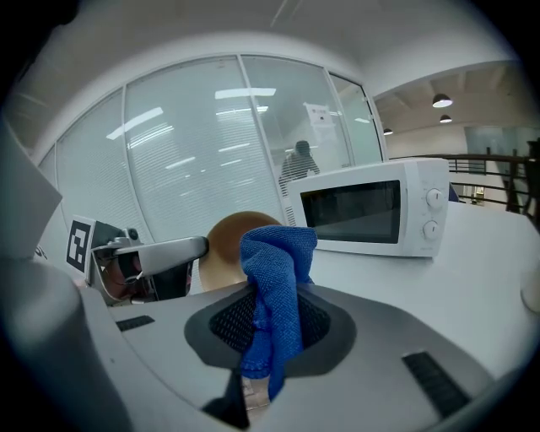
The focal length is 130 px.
**Question:** Does the spot at column 346, row 248 or the spot at column 288, row 147 sit farther from the camera?
**Answer:** The spot at column 288, row 147

**Question:** What's the distance between the spot at column 337, row 180 and the spot at column 259, row 157?
**Answer:** 0.770 m

**Question:** Depth estimate for the spot at column 277, row 267, please.
**Answer:** 0.091 m

